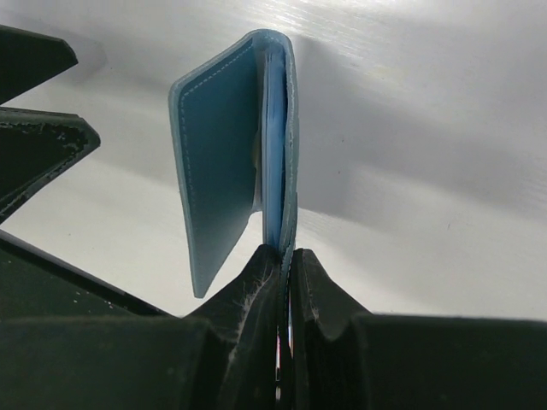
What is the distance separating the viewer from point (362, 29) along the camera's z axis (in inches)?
6.68

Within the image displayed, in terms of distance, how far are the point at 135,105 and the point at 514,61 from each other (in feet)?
0.685

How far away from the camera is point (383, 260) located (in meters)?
0.227

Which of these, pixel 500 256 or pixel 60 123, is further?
pixel 500 256

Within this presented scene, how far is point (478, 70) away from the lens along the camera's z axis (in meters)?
0.161

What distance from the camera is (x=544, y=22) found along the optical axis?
144 millimetres

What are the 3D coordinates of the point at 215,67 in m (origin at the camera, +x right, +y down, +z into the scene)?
(-0.020, -0.048, 0.130)

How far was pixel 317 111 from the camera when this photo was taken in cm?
19.6

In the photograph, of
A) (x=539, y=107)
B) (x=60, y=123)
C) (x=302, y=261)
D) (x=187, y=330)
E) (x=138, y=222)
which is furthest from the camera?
(x=138, y=222)

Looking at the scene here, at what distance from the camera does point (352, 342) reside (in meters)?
0.032

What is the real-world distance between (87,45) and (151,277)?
181 millimetres

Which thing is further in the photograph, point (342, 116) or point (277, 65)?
point (342, 116)

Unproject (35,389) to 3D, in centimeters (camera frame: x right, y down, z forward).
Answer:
(-1.9, 1.5, 3.0)

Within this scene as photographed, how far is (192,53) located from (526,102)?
17.0cm

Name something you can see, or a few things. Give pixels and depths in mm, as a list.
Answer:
- light blue inner layers (273, 129): 129 mm

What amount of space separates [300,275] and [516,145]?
137 millimetres

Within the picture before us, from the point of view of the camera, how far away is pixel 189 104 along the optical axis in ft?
0.391

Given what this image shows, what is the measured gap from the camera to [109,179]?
27.6cm
